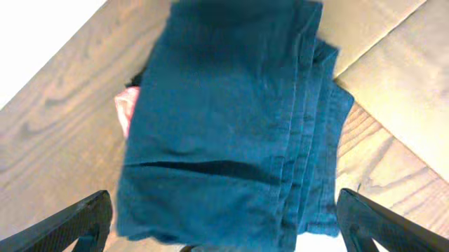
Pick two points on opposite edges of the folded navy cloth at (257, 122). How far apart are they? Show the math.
Real size: about 29.1 cm
Endpoints: (134, 112), (341, 130)
Size in the image = sqrt((341 - 134)^2 + (130 - 112)^2) = 208 px
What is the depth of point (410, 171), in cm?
33.4
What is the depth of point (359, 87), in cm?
34.8
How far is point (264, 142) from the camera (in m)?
0.259
